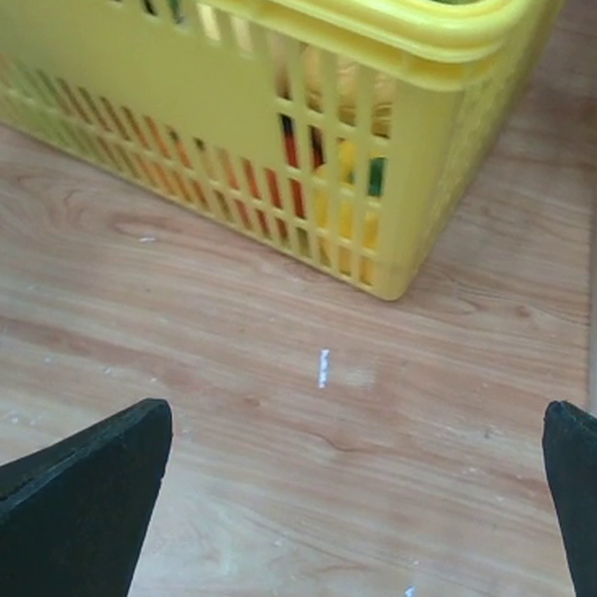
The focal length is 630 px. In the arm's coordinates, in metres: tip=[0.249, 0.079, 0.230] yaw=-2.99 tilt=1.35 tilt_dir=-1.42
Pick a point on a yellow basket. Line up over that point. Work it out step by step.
Yellow basket: pixel (208, 75)
Going straight down, the gripper lands at: (351, 556)
Offset right in the picture ~ -0.067 m
Offset up in the picture ~ 0.175 m
Picture right, in the arm's axes = (cos(yaw), sin(yaw)) = (cos(-2.99), sin(-2.99)) = (-0.989, -0.151)
Picture up, in the arm's axes = (-sin(yaw), cos(yaw)) = (0.151, -0.989)
Move = offset right * picture right + offset up * picture up = -0.067 * (-0.989, -0.151) + 0.175 * (0.151, -0.989) = (0.093, -0.163) m
Target = tip + move = (0.249, 0.079) + (0.093, -0.163) = (0.342, -0.084) m
Length of the move = sqrt(0.093**2 + (-0.163)**2) = 0.188 m
Lined up before the move (within 0.02 m)? 0.188 >= 0.02, so no
